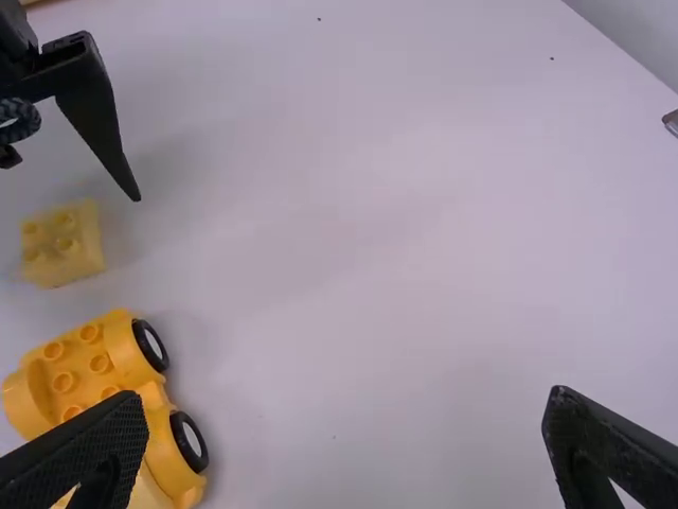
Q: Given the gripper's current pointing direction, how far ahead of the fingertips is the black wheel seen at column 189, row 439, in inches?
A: Around 2.1 in to go.
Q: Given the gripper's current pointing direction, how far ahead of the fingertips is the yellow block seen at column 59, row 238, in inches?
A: Around 4.9 in to go.
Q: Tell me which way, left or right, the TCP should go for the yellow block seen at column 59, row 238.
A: Left, judging by the image.
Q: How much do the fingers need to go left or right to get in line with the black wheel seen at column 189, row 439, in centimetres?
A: 6.5 cm to the left, more or less.
